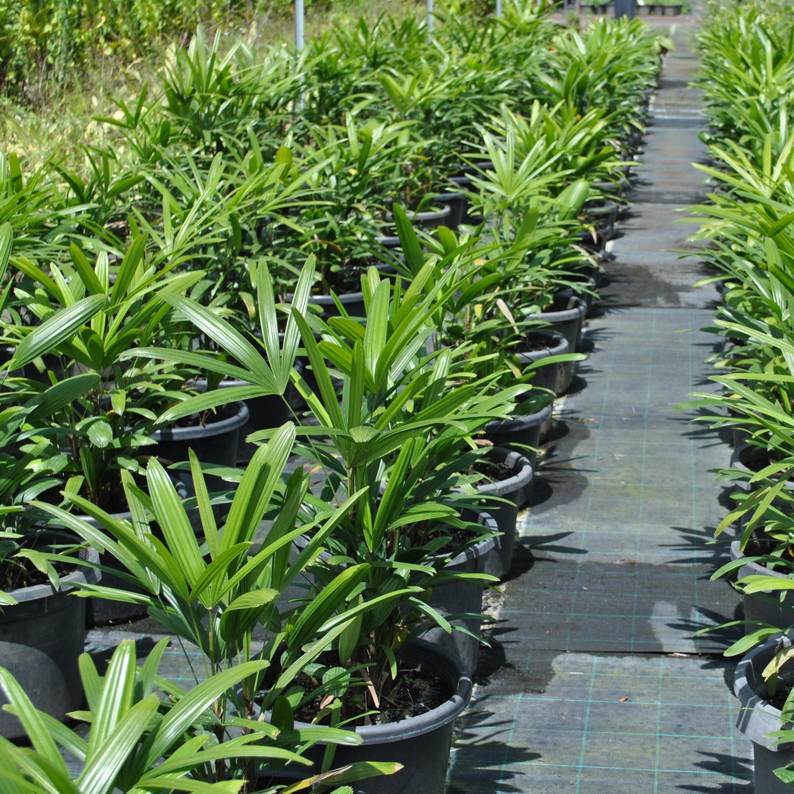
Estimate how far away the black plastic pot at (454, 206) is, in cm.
700.0
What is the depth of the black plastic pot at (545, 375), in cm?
445.7
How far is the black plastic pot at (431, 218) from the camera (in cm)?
624.2
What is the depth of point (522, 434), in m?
3.686
